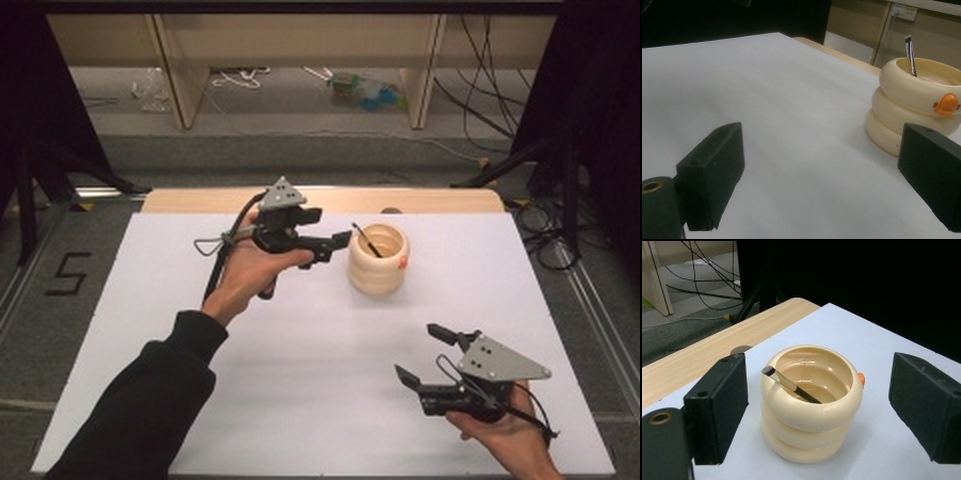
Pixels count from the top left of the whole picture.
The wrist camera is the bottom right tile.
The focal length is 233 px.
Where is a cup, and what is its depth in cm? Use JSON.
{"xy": [813, 404], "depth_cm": 19.7}
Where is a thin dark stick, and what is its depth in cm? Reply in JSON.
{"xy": [788, 384], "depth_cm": 21.4}
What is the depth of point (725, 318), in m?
1.578
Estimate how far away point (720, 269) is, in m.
2.002
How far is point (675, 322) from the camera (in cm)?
148.2
